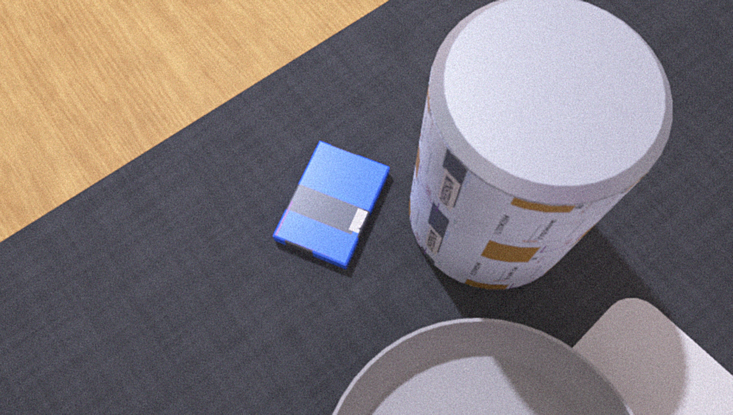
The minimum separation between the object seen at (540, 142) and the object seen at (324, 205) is 1.3 centimeters.
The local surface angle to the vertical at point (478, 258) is 0 deg.
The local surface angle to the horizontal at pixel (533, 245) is 90 deg.
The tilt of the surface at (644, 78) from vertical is 90 deg.
